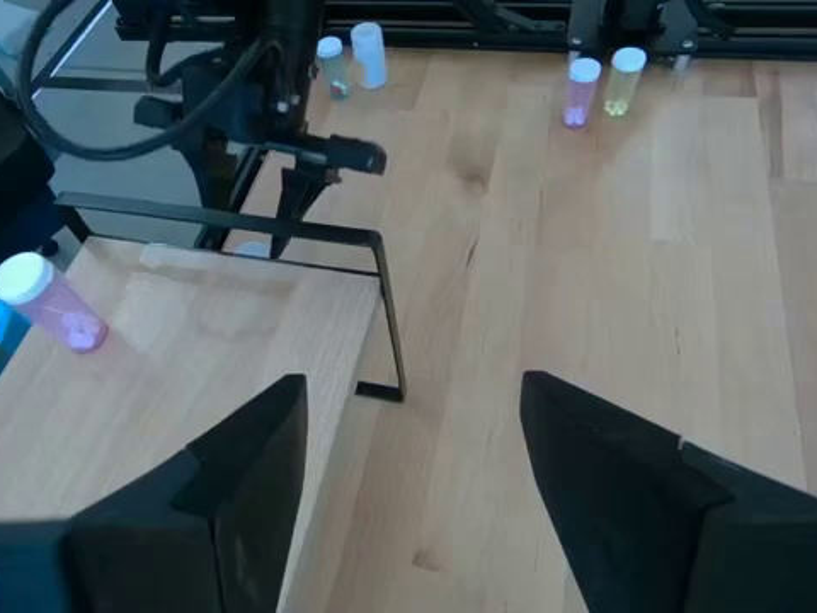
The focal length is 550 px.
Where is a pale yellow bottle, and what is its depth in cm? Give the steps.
Location: (630, 58)
Opposite edges: (609, 115), (634, 48)
Size in the image = sqrt((634 - 609)^2 + (115 - 48)^2) = 72 px
Actual size: about 6.5 cm
Depth = focal length * actual size / size in the image = 550 * 6.5 / 72 = 49.7 cm
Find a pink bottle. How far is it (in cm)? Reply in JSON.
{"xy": [28, 283], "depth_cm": 25.7}
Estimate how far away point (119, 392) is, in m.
0.288
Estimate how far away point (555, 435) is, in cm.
9.2
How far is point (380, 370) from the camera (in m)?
0.434
